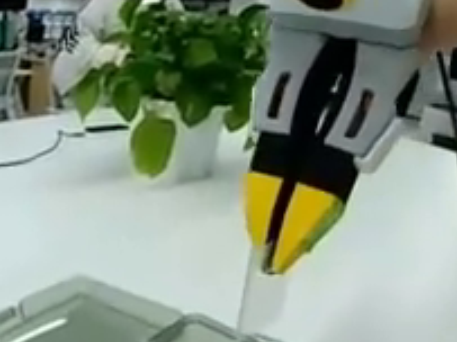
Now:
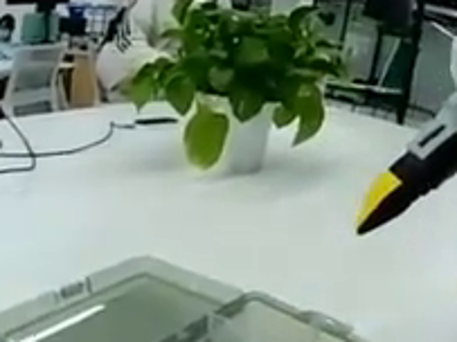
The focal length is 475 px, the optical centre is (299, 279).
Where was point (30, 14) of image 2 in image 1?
out of view
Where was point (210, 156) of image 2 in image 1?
[157, 164]
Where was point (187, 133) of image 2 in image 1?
[134, 141]
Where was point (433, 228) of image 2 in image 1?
[391, 233]
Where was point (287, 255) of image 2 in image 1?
[235, 268]
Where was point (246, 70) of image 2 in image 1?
[194, 73]
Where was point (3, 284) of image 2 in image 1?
out of view
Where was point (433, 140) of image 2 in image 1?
moved
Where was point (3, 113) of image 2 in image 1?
out of view
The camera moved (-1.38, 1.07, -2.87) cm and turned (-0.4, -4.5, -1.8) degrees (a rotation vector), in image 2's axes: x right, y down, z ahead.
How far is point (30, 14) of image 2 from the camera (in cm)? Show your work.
In image 1: out of view, so can't triangulate
Estimated depth ≈ 285.1 cm
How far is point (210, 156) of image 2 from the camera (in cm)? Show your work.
In image 1: (157, 164)
Lens distortion: too large to triangulate
Estimated depth ≈ 72.1 cm
